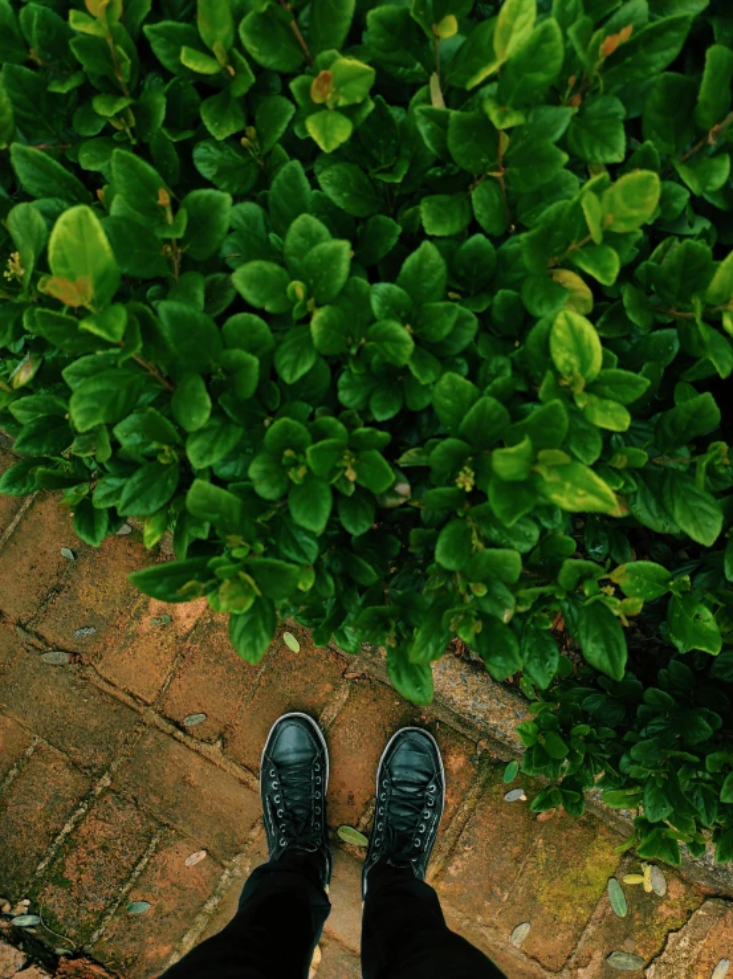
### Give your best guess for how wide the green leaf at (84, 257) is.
about 0.05 m

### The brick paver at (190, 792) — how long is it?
about 0.21 m

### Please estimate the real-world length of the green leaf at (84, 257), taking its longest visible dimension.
about 0.08 m

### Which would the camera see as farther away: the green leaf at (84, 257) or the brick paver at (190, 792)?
the brick paver

